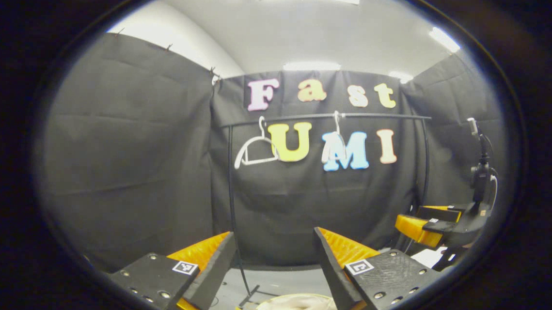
I need to know which is nearer the camera, pixel x=287, y=101 or pixel x=314, y=50.
That would be pixel x=287, y=101.
What's the camera's distance to pixel x=310, y=176?
Approximately 46.8 inches.
What is the distance between pixel x=287, y=101 and pixel x=194, y=91, measured point to point?
33.8 inches or so.
Give the depth of pixel x=354, y=231 relative to the camera.
It's 44.2 inches away.
How far would I have to move to get from pixel x=200, y=102 to pixel x=310, y=176 in a straight line?
Somewhere around 48.3 inches.
